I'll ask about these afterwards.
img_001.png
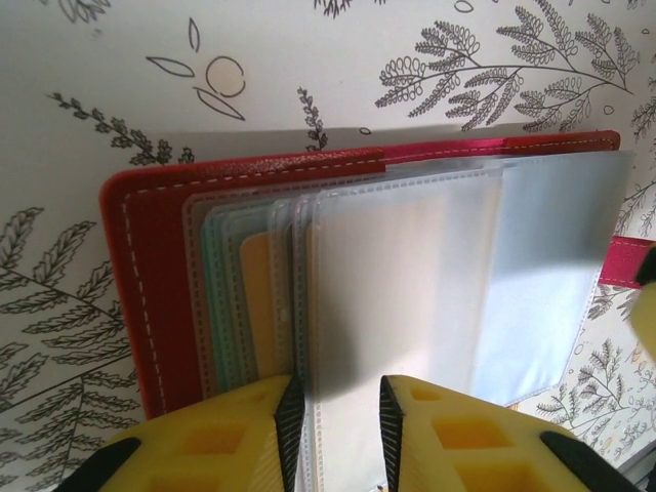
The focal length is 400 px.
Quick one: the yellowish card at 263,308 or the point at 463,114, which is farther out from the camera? the point at 463,114
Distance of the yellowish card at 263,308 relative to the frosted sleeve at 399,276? 3.3 centimetres
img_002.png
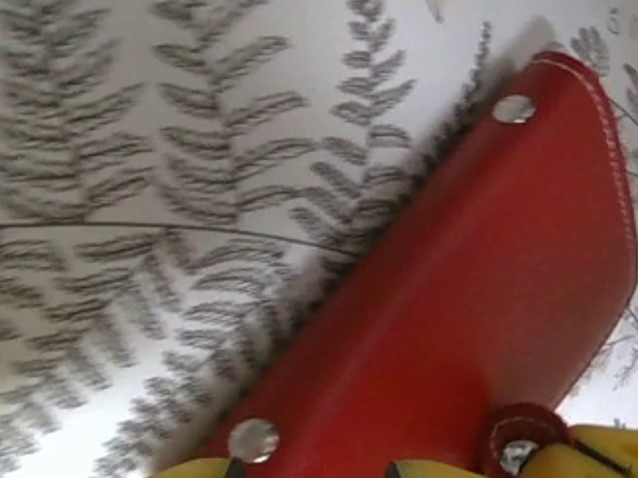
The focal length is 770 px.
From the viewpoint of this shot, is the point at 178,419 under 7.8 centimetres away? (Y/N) N
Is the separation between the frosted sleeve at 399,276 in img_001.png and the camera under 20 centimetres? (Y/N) Y
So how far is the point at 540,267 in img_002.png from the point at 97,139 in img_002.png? 9.6 centimetres
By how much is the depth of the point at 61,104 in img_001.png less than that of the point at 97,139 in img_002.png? 3.1 centimetres
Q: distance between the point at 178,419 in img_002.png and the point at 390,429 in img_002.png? 3.8 centimetres
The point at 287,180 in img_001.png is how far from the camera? 8.0 centimetres
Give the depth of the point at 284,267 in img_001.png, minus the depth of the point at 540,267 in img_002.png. -7.8 centimetres
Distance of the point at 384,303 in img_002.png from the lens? 12.7 centimetres
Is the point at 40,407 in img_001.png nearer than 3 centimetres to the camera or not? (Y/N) N
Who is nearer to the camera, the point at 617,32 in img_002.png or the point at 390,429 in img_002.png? the point at 390,429 in img_002.png
